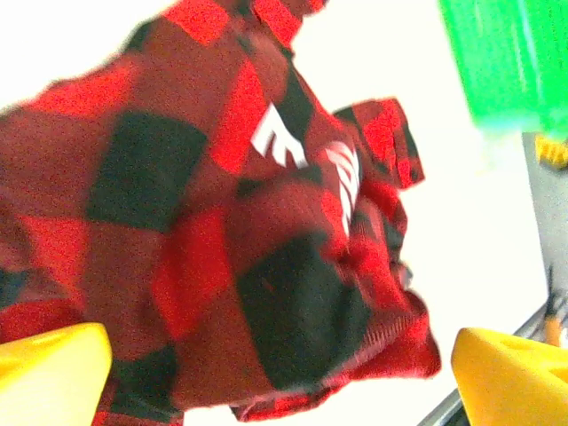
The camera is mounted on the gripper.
Input: In this picture, how far from the camera is the spot at (75, 376) in inches? Leave out the unit.
Output: 3.2
Input: Of the spot at (447, 291) and the spot at (79, 296), which one is farther from the camera?
Output: spot at (447, 291)
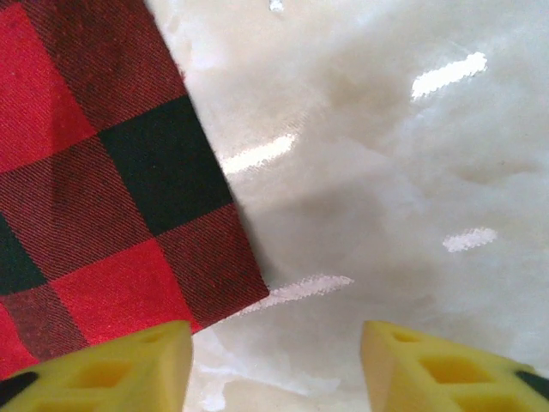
Input: In this picture, how far from the camera is the spot at (153, 256) in inches? Leave out the unit.
Output: 4.7
Input: Of the spot at (516, 138) and the spot at (313, 357), which one is farther from the camera?
Output: spot at (313, 357)
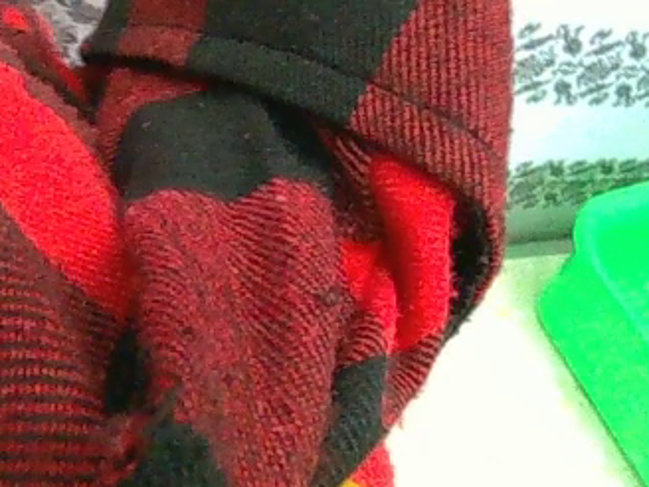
Input: In this picture, how far from the camera is the spot at (531, 418) in inches? Leave out the unit.
Output: 24.5
Input: Of the spot at (499, 349) and the spot at (634, 288), which one is farther from the camera?
Output: spot at (634, 288)
